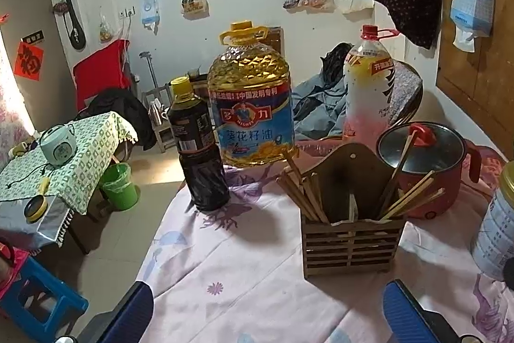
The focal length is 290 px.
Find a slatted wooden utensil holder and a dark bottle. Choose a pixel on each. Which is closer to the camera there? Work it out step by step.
Slatted wooden utensil holder: at (364, 244), depth ≈ 38.6 cm
Dark bottle: at (201, 164), depth ≈ 51.5 cm
Compare the depths: 38.6 < 51.5
Closer to the camera: slatted wooden utensil holder
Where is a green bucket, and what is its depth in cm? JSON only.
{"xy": [116, 183], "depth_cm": 163.8}
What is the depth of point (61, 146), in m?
1.273
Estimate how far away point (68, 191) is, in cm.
125.3
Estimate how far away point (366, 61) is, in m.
0.463
